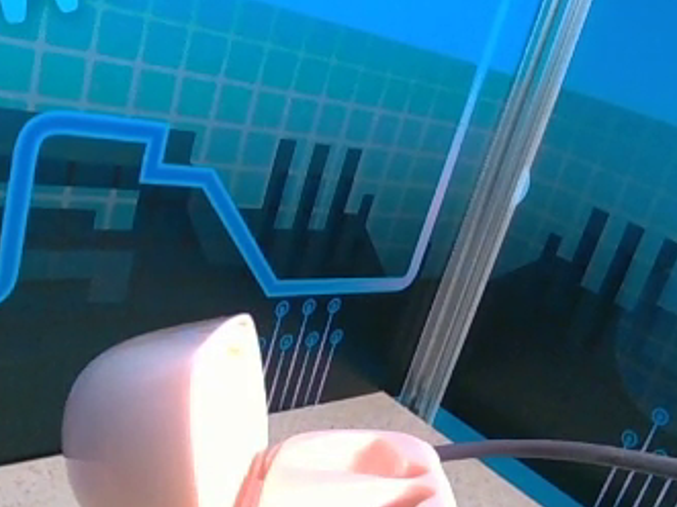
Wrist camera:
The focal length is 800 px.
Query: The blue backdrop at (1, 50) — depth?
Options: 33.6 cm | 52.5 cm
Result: 52.5 cm
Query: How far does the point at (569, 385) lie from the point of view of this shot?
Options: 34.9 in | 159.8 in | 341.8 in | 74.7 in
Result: 34.9 in
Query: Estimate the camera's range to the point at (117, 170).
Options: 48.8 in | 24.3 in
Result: 24.3 in
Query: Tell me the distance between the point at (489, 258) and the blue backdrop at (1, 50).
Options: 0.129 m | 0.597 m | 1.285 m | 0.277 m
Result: 0.597 m
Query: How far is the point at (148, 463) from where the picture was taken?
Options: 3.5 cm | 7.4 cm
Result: 7.4 cm
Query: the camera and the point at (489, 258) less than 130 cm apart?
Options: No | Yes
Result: Yes
